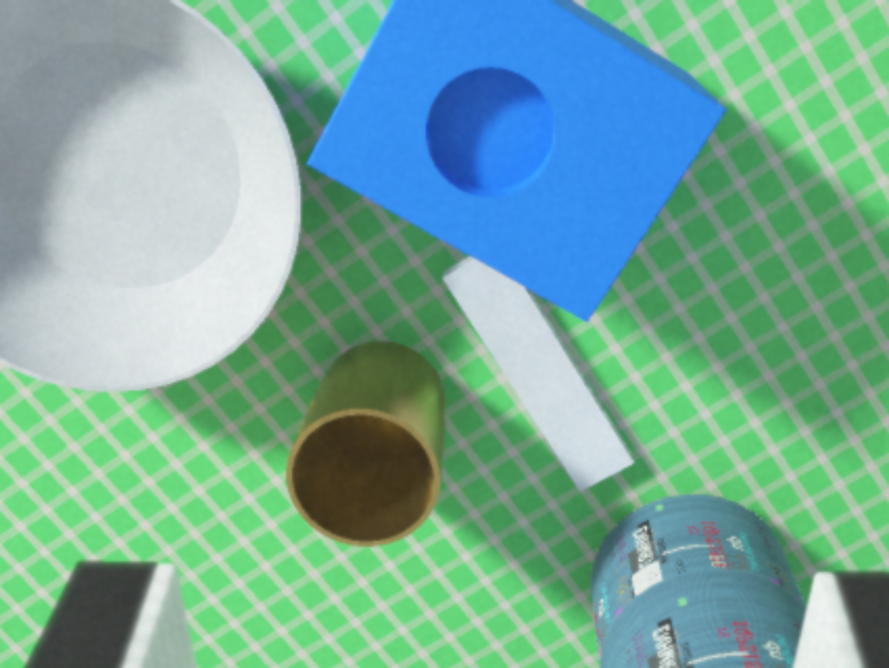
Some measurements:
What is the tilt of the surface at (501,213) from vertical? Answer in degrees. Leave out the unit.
90
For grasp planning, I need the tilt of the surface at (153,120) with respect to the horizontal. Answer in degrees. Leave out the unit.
0
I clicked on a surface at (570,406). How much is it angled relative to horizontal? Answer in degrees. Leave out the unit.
0
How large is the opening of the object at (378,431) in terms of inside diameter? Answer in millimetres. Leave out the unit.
39
